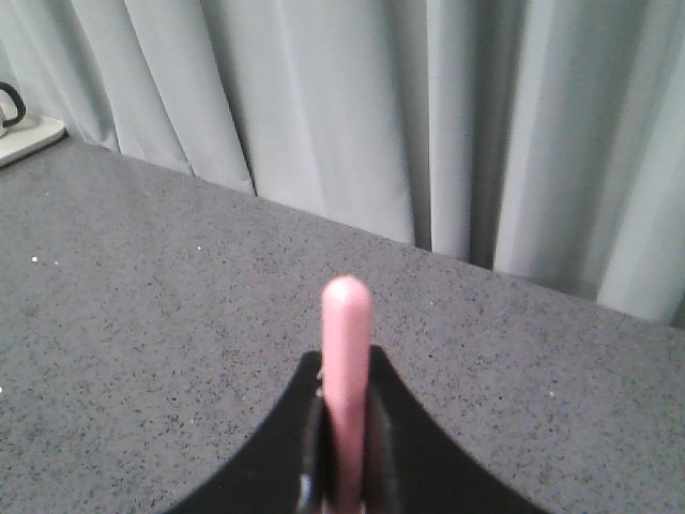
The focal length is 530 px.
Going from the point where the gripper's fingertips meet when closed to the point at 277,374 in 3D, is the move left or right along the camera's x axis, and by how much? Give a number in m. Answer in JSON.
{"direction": "left", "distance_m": 0.048}

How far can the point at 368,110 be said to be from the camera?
0.438m

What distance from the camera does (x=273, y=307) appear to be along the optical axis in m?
0.446

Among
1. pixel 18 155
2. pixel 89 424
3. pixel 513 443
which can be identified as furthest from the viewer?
pixel 18 155

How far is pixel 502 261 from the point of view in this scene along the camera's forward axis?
470 mm

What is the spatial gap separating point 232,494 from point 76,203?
2.033 ft

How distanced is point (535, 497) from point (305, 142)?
0.348 metres

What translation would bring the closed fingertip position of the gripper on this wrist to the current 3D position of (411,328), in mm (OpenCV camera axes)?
(54, 34, 299)

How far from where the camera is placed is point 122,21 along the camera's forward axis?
53.4 centimetres

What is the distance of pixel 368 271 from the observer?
473 mm

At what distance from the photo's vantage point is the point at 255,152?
56.7cm

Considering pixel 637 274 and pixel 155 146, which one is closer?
pixel 637 274

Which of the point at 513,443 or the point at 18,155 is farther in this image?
the point at 18,155

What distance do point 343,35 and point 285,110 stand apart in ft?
0.389

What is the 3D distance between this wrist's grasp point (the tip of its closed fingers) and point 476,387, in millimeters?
276

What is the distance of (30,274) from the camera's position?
20.08 inches

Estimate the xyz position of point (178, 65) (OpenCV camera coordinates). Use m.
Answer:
(-0.156, -0.173, 0.513)

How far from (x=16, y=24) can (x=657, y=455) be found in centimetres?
79.7

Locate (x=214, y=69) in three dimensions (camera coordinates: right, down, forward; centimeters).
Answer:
(-12.1, -17.0, 51.3)

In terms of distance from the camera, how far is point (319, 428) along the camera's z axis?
82 mm

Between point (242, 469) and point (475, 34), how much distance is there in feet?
1.226

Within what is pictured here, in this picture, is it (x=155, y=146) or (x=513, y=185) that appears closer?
(x=513, y=185)

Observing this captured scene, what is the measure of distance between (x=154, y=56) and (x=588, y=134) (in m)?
0.401

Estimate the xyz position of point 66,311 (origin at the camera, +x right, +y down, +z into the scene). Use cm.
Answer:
(-23.8, 5.8, 46.5)

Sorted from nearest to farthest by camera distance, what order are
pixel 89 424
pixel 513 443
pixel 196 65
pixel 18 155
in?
pixel 513 443
pixel 89 424
pixel 196 65
pixel 18 155

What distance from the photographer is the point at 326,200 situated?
0.529 metres

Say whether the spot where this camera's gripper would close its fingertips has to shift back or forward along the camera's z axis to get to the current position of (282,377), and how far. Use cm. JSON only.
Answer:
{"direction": "forward", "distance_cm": 27.1}
